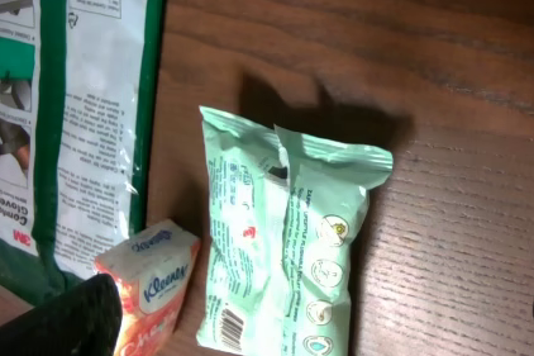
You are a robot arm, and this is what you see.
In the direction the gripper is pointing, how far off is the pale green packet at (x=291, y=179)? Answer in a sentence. Ignoring sideways offset, the pale green packet is ahead of the fingertips along the gripper's pointing direction by 6.6 centimeters.
